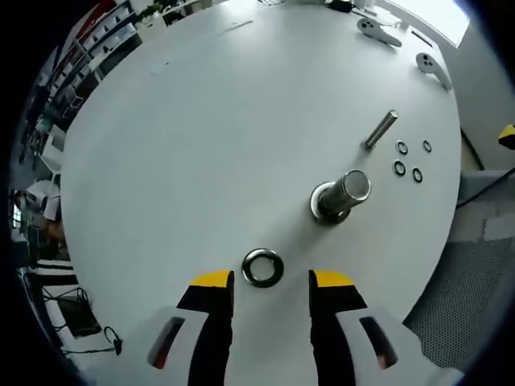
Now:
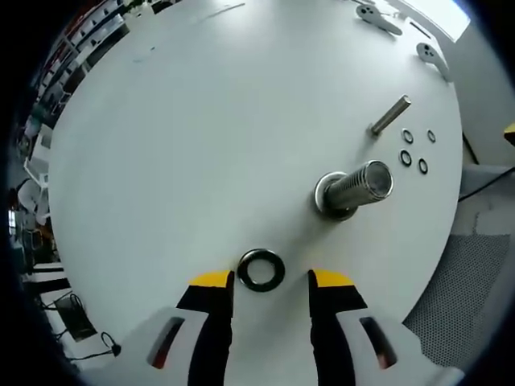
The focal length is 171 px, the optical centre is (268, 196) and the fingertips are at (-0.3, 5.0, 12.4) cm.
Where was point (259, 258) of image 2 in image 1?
[261, 257]
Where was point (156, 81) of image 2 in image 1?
[170, 94]
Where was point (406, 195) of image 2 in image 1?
[401, 202]
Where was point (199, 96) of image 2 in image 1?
[211, 111]
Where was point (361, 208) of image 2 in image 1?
[353, 212]
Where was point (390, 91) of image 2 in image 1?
[387, 103]
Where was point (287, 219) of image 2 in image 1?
[287, 223]
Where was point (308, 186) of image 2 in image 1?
[306, 193]
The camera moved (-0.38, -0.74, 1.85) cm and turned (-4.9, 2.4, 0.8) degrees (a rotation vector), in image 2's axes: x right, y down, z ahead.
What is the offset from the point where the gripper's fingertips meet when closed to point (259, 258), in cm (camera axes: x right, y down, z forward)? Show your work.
Same point in image 1: (261, 257)
Lens distortion: small
With the camera's turn undone = (261, 257) rotated by (4.9, -2.4, -0.8) degrees = (255, 241)
Parallax in y = 241 - 258 = -17 px
Pixels from centre = 241 - 196 = 45 px
Depth = (focal length * move down - pixels from centre * move ahead) / parallax = (171 * (-0.74) - 45 * 1.85) / (-17) = (-126.54 - 83.25) / (-17) = -209.79 / (-17) = 12.3 cm
Right of the camera: about -0.7 cm
Down from the camera: about 4.8 cm
Offset = (right, down, depth) - fingertips = (-0.7, 4.8, 12.3) - (-0.3, 5.0, 12.4) = (-0.4, -0.2, -0.1) cm
Between the fingers? yes
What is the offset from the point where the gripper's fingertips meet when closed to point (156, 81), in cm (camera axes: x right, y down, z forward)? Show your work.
Same point in image 1: (170, 94)
Lens distortion: too large to triangulate
Depth: about 16.2 cm
Right of the camera: about -16.0 cm
Down from the camera: about -16.4 cm
Offset = (right, down, depth) - fingertips = (-16.0, -16.4, 16.2) - (-0.3, 5.0, 12.4) = (-15.7, -21.4, 3.8) cm
Between the fingers? no
